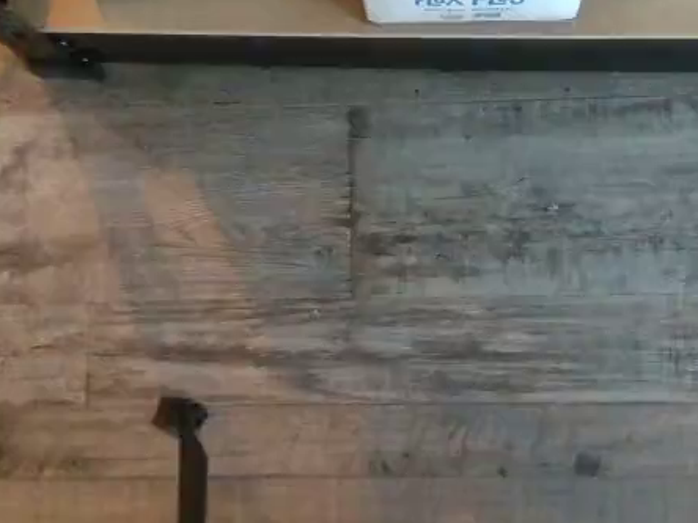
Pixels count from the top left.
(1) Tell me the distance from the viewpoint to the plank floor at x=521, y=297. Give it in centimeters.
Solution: Approximately 62.8 cm
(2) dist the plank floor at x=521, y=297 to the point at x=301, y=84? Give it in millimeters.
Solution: Approximately 211 mm
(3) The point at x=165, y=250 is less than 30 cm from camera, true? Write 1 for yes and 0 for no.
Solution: 0
